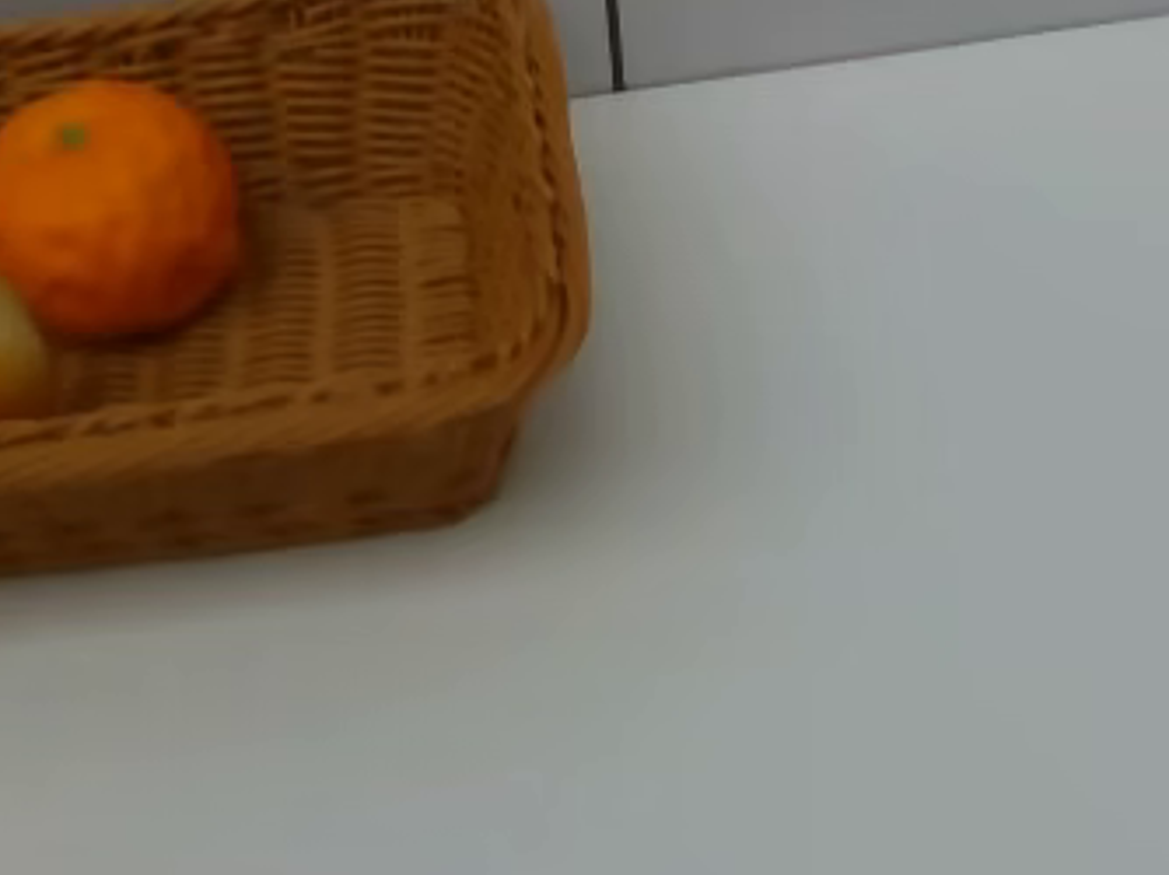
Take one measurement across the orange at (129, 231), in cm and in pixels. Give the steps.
Physical span ≈ 7.2 cm
Edges: (17, 112), (199, 305)
Span in pixels = √((199 - 17)² + (305 - 112)²) = 265 px
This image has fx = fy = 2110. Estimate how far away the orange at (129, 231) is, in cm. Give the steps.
Distance = focal length × physical span / span in pixels = 2110 × 7.2 / 265 = 57.3 cm
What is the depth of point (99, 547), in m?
0.540
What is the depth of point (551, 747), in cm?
49.2
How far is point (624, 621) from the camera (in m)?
0.518
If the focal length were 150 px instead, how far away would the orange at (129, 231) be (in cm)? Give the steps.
Distance = focal length × physical span / span in pixels = 150 × 7.2 / 265 = 4.1 cm
